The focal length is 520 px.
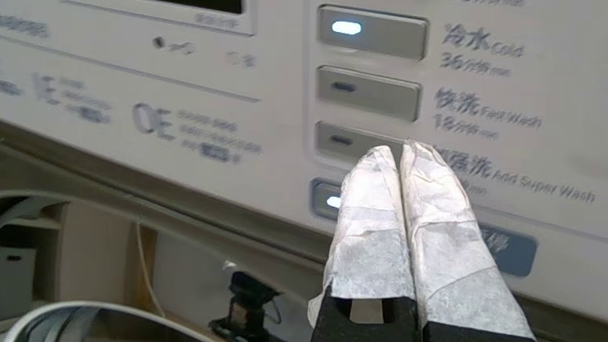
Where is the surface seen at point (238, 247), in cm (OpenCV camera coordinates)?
(-2.4, 2.8, 19.6)

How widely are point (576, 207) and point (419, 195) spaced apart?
2.24 inches

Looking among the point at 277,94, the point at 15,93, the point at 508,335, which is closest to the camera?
the point at 508,335

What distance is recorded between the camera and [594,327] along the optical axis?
13.5 cm

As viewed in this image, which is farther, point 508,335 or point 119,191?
point 119,191

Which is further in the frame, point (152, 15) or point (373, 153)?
point (152, 15)

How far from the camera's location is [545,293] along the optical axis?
0.470 ft

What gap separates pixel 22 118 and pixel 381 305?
216mm

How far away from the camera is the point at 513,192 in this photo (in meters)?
0.14

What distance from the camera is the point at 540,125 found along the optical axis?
13.5 cm

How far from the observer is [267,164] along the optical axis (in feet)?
0.61

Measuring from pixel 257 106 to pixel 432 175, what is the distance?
0.263ft

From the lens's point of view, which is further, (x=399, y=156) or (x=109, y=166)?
(x=109, y=166)

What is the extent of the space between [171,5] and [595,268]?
15.8 centimetres

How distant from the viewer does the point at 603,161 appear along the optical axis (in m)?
0.13

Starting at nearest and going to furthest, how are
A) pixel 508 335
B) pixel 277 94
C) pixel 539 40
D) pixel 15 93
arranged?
pixel 508 335 < pixel 539 40 < pixel 277 94 < pixel 15 93

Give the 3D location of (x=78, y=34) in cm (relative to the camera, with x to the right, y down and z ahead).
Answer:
(-8.5, -5.2, 20.9)

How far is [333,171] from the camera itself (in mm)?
174

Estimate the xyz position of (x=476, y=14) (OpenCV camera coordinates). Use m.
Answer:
(0.045, -0.041, 0.133)

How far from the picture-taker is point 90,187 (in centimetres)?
23.7

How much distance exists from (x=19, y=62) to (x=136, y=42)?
0.07 meters

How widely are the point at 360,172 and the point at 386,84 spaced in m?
0.04

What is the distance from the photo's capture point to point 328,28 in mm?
156
